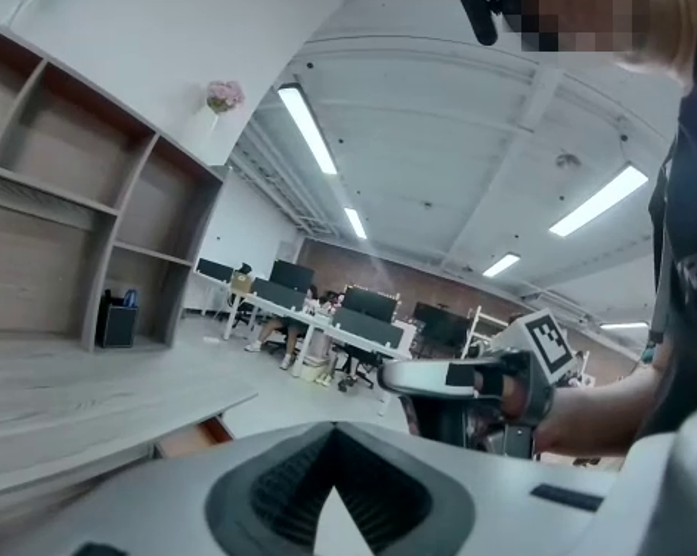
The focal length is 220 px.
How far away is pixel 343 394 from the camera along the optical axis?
7.771 ft

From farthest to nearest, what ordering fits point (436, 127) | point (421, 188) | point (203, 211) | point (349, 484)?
point (421, 188)
point (436, 127)
point (203, 211)
point (349, 484)

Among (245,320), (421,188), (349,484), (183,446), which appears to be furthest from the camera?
(245,320)

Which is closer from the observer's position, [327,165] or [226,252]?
[327,165]

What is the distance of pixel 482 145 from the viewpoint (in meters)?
1.78

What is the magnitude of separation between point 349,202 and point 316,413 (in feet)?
10.13

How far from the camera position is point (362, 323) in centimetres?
229.0

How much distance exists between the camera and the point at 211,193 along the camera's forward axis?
0.60 m

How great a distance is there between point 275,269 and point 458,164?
238.0 cm

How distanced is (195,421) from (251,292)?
8.319 feet

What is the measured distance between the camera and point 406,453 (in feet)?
0.22

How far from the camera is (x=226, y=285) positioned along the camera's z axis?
2753 millimetres

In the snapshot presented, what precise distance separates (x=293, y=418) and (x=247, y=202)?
3.69 metres

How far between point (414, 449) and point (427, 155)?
2667 millimetres

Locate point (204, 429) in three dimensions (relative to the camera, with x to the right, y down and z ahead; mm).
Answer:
(-349, 357, 396)

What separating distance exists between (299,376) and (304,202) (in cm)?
306.5

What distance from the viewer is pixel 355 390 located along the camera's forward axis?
2.60m

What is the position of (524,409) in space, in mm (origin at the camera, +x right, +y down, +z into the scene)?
(141, 95, 131)

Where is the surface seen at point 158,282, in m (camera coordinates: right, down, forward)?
(-0.580, -0.008, 0.559)

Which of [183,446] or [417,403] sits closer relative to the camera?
[417,403]

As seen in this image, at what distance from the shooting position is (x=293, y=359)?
9.011 feet

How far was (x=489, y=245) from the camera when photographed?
330.3 cm

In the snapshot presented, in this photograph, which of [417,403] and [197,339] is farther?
[197,339]
